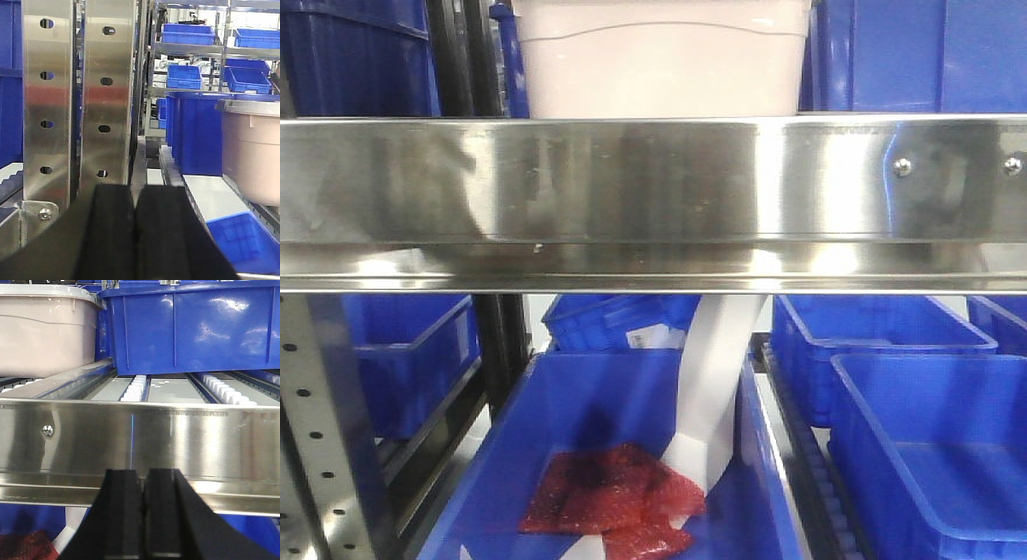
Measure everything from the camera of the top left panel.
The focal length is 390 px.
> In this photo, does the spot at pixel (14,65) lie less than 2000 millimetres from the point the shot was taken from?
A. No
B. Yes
B
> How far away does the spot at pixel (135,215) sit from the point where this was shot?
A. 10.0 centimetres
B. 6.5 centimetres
A
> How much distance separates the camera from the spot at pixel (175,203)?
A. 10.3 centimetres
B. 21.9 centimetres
A
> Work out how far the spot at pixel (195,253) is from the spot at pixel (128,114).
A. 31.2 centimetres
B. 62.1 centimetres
A
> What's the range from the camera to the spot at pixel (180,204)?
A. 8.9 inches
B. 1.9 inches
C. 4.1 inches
C
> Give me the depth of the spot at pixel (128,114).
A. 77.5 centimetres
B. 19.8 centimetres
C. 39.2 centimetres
C
